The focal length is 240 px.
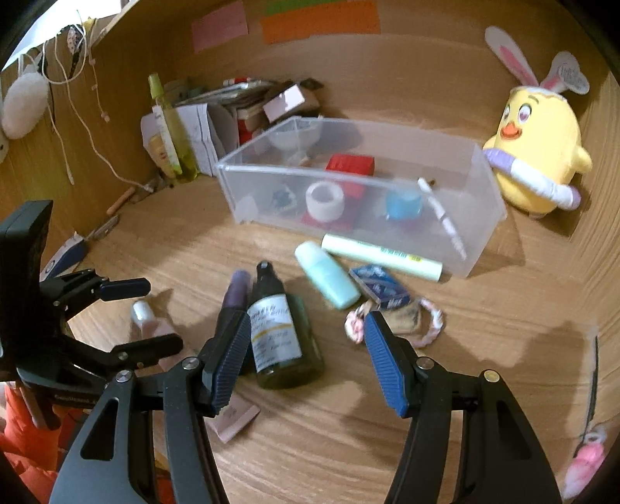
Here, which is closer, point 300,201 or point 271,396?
point 271,396

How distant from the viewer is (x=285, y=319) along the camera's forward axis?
0.436ft

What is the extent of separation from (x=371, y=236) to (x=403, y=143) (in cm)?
15.3

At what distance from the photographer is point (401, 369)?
0.234 feet

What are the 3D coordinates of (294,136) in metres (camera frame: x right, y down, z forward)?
(-0.016, -0.173, 0.312)

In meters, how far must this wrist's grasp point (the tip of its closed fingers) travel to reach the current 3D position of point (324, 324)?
0.045

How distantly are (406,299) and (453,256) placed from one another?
0.197ft

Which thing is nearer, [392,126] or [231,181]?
[231,181]

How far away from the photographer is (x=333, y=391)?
0.442 feet

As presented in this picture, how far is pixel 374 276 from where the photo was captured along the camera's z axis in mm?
177

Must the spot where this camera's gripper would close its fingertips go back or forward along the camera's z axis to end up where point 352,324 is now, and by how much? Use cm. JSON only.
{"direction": "forward", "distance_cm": 2.3}

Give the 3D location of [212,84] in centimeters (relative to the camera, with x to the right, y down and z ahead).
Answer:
(-20.7, -38.1, 39.7)

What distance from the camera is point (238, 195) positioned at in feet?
0.773

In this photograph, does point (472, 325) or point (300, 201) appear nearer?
point (472, 325)

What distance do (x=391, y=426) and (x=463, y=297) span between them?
116mm

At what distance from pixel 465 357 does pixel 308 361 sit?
114mm

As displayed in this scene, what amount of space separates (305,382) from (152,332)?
0.130 metres

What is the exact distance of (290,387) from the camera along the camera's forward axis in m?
0.135

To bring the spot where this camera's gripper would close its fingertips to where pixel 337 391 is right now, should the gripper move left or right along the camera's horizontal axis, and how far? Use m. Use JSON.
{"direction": "right", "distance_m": 0.019}

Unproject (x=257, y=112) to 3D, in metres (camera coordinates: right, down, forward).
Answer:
(-0.080, -0.241, 0.341)

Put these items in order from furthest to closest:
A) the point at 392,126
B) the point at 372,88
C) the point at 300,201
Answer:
the point at 372,88 → the point at 392,126 → the point at 300,201

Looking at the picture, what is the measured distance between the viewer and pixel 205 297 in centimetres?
20.2

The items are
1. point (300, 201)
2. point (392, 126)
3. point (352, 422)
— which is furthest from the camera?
point (392, 126)

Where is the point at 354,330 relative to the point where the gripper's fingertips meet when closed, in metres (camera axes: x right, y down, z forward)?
(0.030, 0.011, 0.020)

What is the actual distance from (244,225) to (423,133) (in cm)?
24.1

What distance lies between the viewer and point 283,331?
0.126 meters

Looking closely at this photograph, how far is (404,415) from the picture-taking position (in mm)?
59
